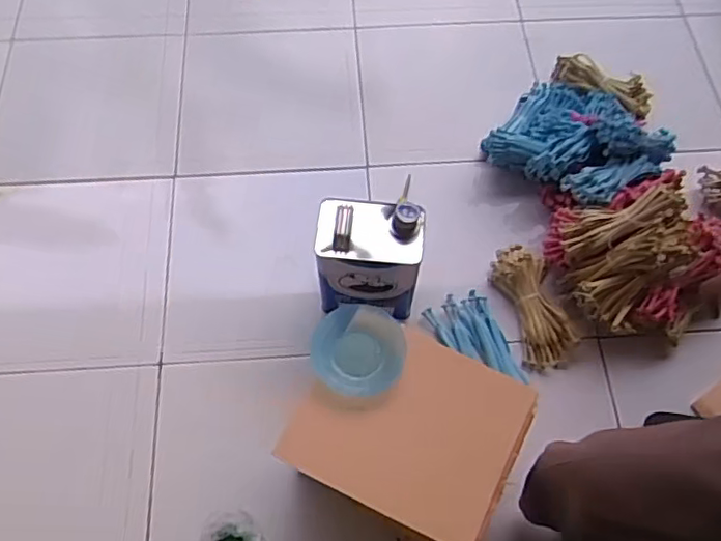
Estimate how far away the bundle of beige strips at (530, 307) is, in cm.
113.7
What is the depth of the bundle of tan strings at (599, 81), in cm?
132.9
